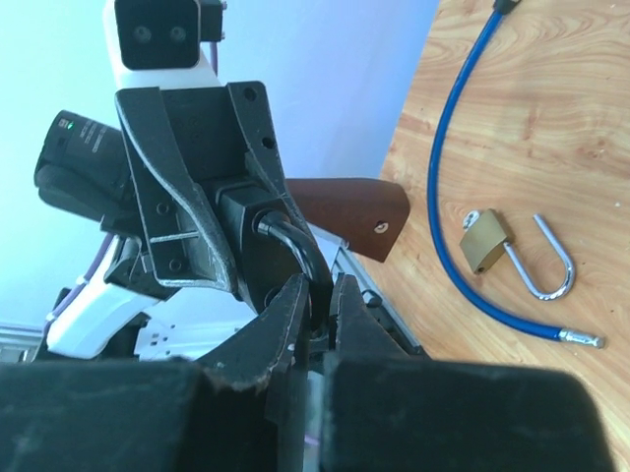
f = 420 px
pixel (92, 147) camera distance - 279 mm
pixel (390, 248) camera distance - 648 mm
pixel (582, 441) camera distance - 30 mm
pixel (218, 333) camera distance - 536 mm
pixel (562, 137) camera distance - 379 mm
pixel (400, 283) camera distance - 603 mm
